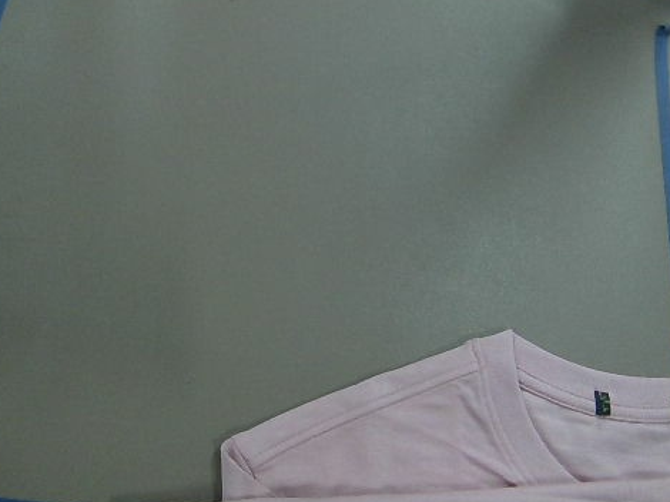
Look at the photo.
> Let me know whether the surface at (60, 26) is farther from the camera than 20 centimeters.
yes
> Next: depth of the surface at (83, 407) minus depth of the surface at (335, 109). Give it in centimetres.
-9.0 centimeters
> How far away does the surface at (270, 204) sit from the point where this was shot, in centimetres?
34.5 centimeters
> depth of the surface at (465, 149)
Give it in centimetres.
38.7 centimeters
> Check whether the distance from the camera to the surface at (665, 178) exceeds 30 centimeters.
yes
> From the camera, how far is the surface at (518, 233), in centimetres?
37.5 centimeters
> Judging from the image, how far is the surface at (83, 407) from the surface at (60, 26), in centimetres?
20.3 centimeters
